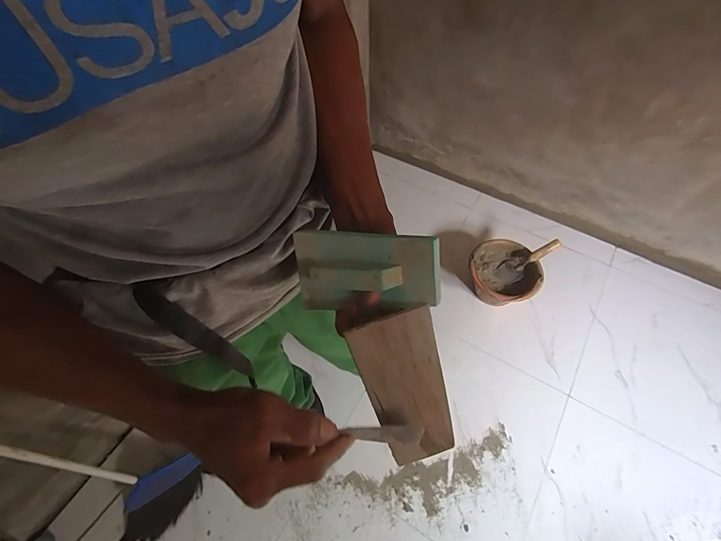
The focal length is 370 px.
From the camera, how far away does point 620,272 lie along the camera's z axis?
160.1 cm

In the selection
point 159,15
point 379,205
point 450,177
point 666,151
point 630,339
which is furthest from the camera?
point 450,177

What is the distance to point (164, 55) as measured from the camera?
196mm

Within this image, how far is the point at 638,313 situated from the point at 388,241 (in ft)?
5.326

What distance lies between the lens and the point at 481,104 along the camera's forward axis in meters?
1.481

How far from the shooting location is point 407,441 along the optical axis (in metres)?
0.354

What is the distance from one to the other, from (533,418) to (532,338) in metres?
0.302

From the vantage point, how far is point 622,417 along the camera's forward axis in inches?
53.96

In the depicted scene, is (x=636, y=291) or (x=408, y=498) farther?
(x=636, y=291)

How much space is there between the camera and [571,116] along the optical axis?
1342 mm

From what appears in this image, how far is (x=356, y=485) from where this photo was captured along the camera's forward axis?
1.189 metres

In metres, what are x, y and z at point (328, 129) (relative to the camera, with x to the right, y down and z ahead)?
(-0.033, -0.146, 0.382)

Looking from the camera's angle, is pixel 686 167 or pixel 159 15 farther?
pixel 686 167

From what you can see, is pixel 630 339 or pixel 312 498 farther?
pixel 630 339

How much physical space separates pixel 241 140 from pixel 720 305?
2170mm

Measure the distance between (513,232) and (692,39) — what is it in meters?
0.844

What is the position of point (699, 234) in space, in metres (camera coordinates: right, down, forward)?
(1.367, -0.147, 1.492)

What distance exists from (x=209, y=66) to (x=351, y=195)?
20.2cm

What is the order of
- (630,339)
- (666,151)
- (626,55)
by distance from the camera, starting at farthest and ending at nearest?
1. (630,339)
2. (666,151)
3. (626,55)

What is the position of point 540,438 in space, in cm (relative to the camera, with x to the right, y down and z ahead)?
(62.2, 58.2, 128.0)

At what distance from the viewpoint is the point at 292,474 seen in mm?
307

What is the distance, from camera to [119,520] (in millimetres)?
1159

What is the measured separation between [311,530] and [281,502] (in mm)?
124
